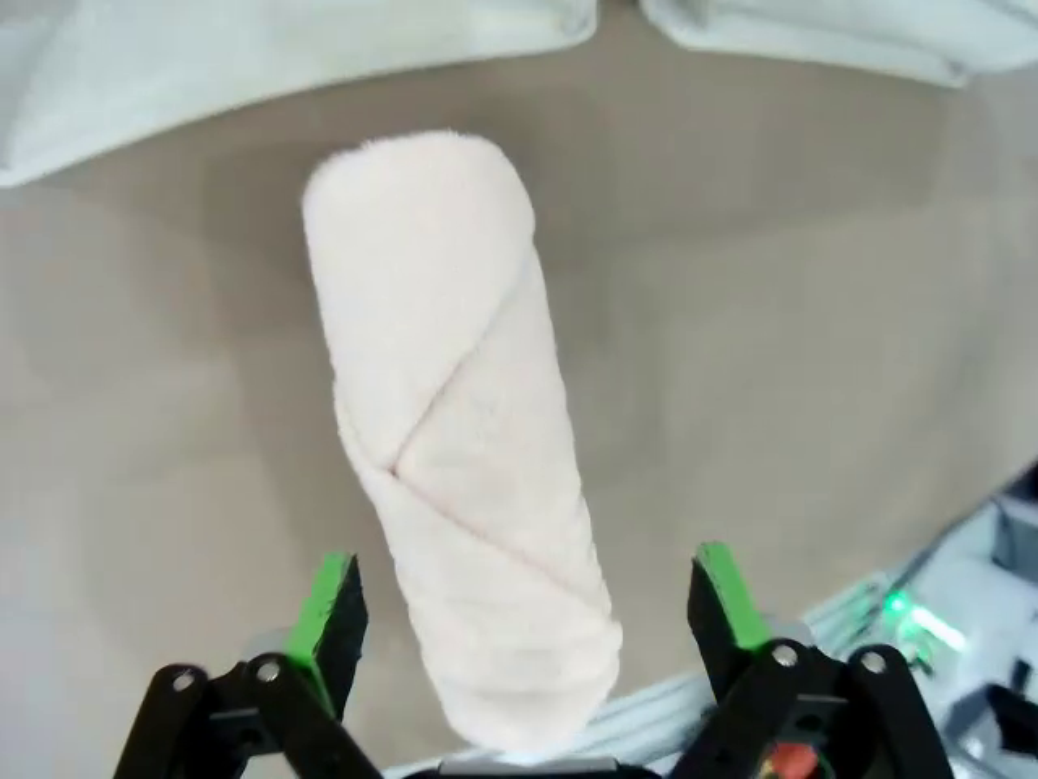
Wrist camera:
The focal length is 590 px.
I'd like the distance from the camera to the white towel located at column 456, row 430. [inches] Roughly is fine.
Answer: 7 inches
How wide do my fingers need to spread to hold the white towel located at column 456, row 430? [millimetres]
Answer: 70 millimetres
